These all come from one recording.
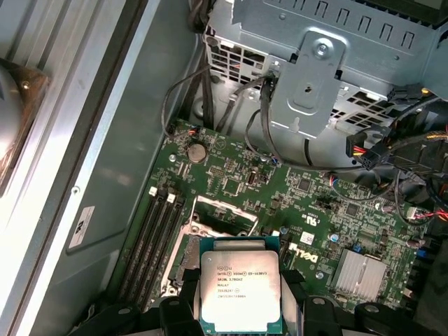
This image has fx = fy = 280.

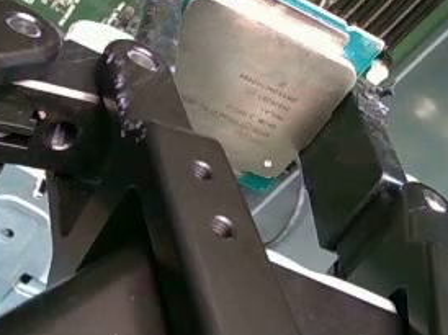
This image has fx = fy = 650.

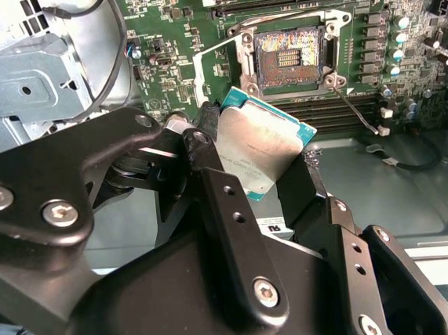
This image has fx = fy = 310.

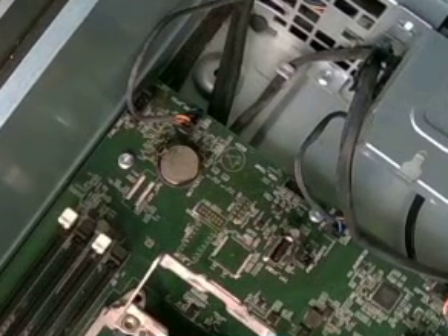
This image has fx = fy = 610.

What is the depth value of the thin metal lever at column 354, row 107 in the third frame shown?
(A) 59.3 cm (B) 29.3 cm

B

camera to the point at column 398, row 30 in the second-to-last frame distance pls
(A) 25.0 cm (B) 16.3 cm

A

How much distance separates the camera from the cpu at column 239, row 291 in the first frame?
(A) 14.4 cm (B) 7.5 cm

A

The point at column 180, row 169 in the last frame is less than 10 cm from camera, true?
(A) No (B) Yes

A

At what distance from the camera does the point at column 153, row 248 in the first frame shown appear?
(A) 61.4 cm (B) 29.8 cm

B

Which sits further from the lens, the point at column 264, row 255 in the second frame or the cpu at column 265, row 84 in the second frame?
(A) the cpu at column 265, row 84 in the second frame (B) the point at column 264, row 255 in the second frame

A

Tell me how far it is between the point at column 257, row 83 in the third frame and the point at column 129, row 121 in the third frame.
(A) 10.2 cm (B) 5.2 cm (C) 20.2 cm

C

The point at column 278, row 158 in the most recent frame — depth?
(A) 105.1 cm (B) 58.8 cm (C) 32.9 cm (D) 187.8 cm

C

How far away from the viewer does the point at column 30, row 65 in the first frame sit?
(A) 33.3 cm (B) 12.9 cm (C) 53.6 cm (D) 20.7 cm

A

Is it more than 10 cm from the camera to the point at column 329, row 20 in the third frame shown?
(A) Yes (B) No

A

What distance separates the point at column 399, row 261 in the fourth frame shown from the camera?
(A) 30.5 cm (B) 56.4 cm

A

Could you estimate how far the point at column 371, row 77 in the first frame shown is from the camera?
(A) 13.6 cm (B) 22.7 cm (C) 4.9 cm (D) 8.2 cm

B

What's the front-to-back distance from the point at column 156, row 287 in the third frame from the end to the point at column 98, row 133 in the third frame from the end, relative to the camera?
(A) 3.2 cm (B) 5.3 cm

A

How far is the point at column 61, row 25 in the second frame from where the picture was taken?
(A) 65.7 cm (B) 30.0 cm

B

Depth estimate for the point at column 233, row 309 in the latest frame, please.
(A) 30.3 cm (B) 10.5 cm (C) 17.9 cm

A

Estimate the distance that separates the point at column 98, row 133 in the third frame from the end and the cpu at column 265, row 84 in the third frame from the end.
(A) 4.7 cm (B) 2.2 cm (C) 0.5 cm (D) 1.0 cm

A

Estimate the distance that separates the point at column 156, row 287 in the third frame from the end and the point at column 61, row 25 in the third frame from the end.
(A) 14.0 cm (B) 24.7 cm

B

